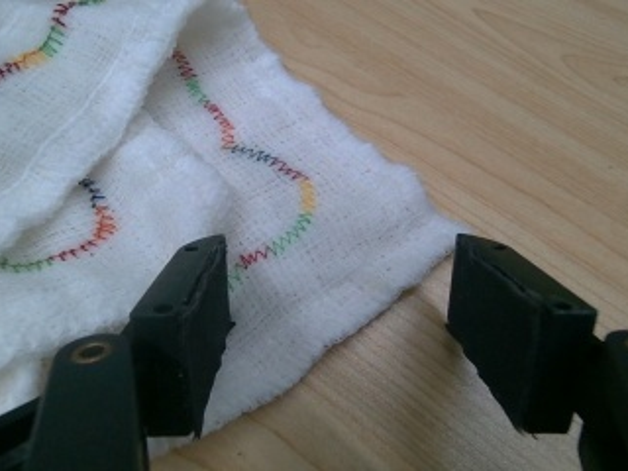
What is the depth value of the spot at pixel column 583, row 389?
A) 0.12 m
B) 0.07 m
Answer: B)
What distance is there between the spot at pixel column 524, row 173 and the spot at pixel column 55, row 340?
A) 0.24 m
B) 0.07 m
C) 0.04 m
D) 0.13 m
Answer: D)
Can you estimate how far the spot at pixel column 53, row 154 is from the spot at pixel column 583, row 389?
A) 0.04 m
B) 0.02 m
C) 0.06 m
D) 0.11 m
Answer: D)
How far back from the lens is the spot at pixel column 53, row 154?
A) 0.09 m
B) 0.06 m
Answer: A)
